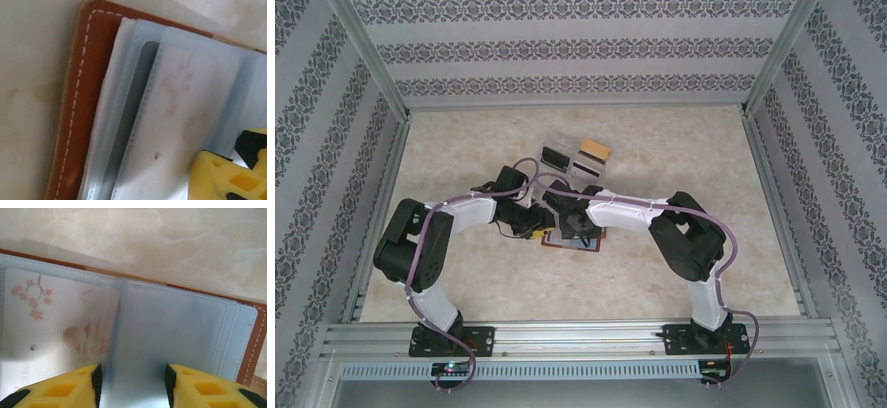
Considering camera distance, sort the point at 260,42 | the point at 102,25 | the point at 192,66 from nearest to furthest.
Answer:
the point at 102,25 → the point at 192,66 → the point at 260,42

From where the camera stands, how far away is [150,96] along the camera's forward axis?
0.09m

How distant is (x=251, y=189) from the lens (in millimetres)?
109

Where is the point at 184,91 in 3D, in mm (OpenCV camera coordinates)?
(18, -3, 106)

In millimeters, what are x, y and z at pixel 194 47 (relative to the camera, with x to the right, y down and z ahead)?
(21, -18, 101)

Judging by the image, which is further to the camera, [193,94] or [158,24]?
[193,94]

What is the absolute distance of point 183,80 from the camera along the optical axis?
0.338 ft

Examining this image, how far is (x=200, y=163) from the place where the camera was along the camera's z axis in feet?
0.41

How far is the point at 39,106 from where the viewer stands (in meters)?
0.08

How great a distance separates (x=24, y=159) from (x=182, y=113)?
0.190ft

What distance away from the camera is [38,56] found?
78 millimetres

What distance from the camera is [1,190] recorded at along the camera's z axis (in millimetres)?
84

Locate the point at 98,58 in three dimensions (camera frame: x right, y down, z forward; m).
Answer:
(-0.010, -0.012, 0.084)

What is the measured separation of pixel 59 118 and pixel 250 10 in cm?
10.0

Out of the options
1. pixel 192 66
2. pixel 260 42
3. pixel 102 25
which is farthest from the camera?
pixel 260 42

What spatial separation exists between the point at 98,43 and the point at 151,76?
19 millimetres

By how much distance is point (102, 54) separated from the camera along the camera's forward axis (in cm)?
8.4

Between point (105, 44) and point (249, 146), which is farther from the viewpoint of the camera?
point (249, 146)

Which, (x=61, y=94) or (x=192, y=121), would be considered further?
(x=192, y=121)

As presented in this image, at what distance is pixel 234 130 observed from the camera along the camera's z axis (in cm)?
14.9

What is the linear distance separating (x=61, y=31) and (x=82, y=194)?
0.168 feet
